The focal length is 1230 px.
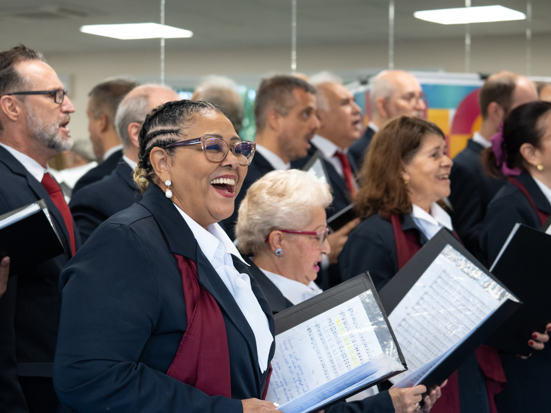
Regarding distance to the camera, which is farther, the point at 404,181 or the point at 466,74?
the point at 466,74

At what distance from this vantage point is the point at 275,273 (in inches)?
182

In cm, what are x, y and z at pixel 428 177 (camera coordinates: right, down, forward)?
(70, -14, 566)

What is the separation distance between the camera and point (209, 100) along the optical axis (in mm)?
8867

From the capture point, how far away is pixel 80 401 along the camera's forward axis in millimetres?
2576

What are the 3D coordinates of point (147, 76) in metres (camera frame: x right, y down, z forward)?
(-0.82, -0.83, 7.83)

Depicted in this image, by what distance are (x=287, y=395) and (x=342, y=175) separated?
4.99m

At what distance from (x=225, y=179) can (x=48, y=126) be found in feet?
5.05

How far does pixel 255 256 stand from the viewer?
4.77m

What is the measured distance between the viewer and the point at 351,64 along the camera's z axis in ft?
39.5

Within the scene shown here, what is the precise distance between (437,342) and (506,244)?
940 millimetres

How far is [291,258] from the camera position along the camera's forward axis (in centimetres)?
464

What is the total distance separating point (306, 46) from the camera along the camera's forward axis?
35.8ft

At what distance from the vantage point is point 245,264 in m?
3.38

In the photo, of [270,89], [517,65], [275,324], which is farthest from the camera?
[517,65]

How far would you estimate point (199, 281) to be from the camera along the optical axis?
2.89 meters

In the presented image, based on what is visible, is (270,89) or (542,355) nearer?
(542,355)

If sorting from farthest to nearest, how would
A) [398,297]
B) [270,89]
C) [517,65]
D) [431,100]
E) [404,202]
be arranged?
1. [517,65]
2. [431,100]
3. [270,89]
4. [404,202]
5. [398,297]

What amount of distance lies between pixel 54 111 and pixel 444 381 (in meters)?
1.74

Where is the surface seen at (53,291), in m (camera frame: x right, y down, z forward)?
(-0.75, 0.29, 4.12)

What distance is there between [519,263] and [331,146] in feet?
13.9

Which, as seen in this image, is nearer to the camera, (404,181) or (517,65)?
(404,181)

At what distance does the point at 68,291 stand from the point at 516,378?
3.65 metres
